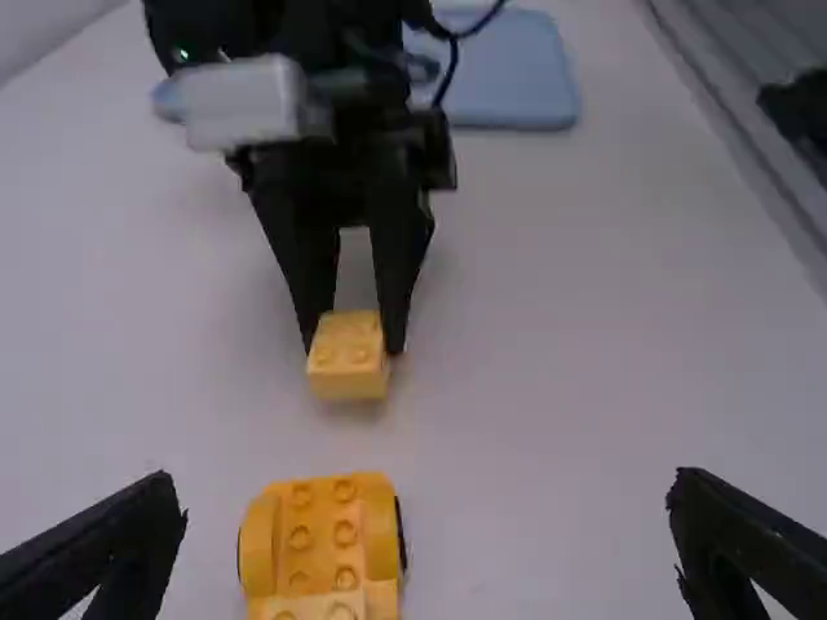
**Question:** In this wrist-cam shot, is the small yellow Lego block at pixel (349, 368) on the left or the right side of the fingers? Answer in JSON.
**Answer:** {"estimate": "left"}

**Question:** Along the approach vector, what's the offset from the TCP to the small yellow Lego block at pixel (349, 368)? (in m) Answer in JSON.
**Answer:** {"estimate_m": 0.114}

